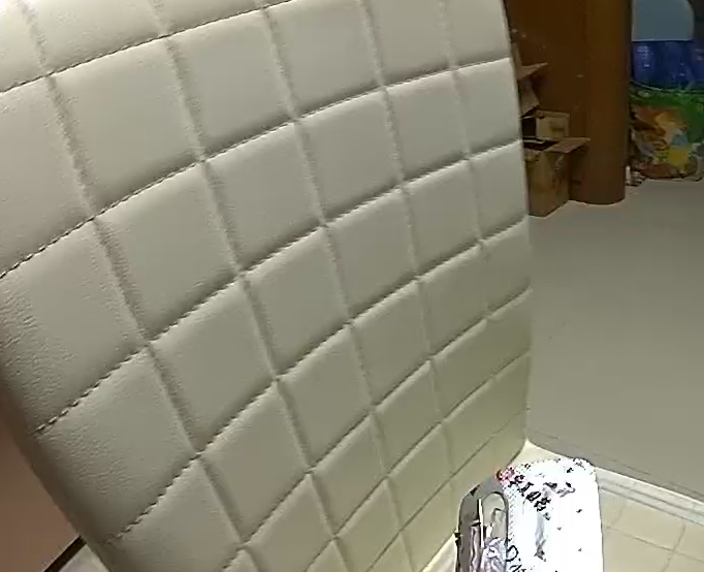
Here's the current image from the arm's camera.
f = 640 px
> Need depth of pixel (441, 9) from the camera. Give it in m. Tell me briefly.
Seen from the camera, pixel (441, 9) lies at a depth of 0.391 m.
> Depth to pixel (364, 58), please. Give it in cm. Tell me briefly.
Pixel (364, 58) is at a depth of 36.3 cm.
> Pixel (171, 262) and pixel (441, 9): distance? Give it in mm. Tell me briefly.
Going straight from pixel (171, 262) to pixel (441, 9) covers 239 mm.
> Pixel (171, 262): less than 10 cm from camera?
no
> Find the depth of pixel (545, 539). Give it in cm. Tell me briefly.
Pixel (545, 539) is at a depth of 9.9 cm.
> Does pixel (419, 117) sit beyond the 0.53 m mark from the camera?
no
